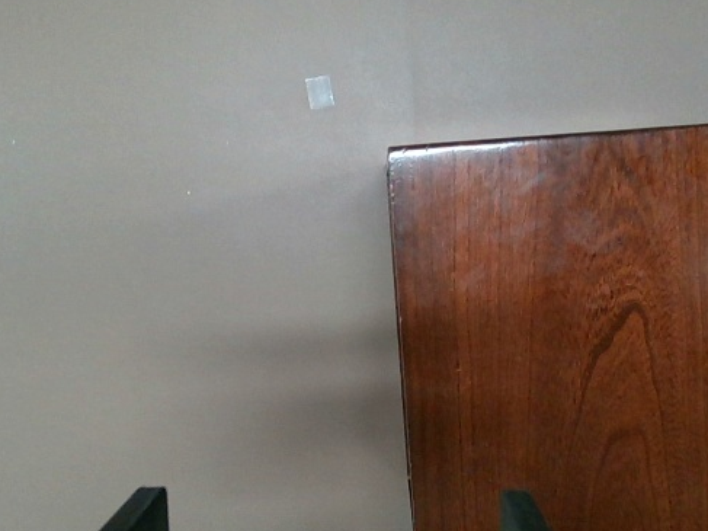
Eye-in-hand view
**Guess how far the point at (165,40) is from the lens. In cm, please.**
Approx. 56.7cm

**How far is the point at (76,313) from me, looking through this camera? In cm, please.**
Approx. 60.2cm

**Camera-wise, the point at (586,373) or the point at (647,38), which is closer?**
The point at (586,373)

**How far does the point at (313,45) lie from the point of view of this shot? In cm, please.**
Approx. 56.2cm

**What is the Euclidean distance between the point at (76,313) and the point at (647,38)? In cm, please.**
Approx. 64.5cm

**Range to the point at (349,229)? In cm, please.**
Approx. 58.1cm

